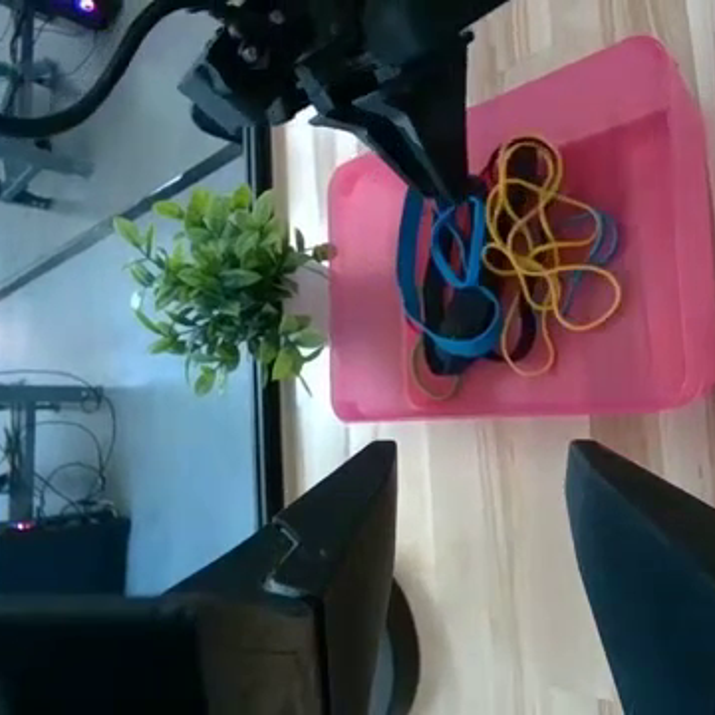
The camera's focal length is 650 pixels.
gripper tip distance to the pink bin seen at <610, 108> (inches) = 12.8
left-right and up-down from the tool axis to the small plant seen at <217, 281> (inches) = 6.4 to the left and 1.7 down
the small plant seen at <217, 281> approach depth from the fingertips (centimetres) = 34.0
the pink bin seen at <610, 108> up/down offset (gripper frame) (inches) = 2.7 up
